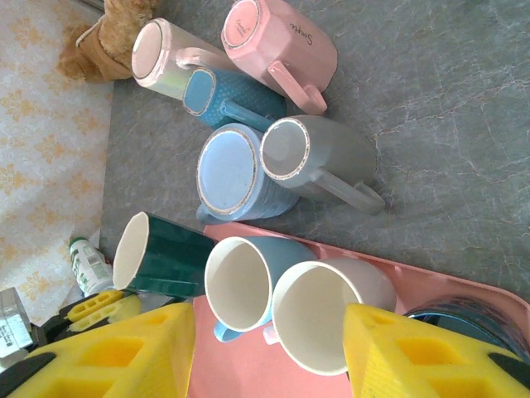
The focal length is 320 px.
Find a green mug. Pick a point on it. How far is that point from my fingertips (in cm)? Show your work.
Where the fingertips would meet: pixel (269, 318), depth: about 9.3 cm
Green mug: pixel (161, 259), depth: about 32.0 cm
Ahead = object depth - fingertip depth = 32.0 - 9.3 = 22.7 cm
Right of the fingertips: about -10.7 cm
Down from the fingertips: about 2.7 cm
Distance = sqrt(ahead^2 + right^2 + down^2) = sqrt(22.7^2 + (-10.7)^2 + 2.7^2) = 25.2 cm
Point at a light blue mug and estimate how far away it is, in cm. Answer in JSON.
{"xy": [221, 97], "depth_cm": 33.6}
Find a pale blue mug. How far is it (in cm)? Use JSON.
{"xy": [245, 267], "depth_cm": 31.4}
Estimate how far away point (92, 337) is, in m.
0.069
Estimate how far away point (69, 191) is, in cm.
70.1
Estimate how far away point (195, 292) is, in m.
0.361
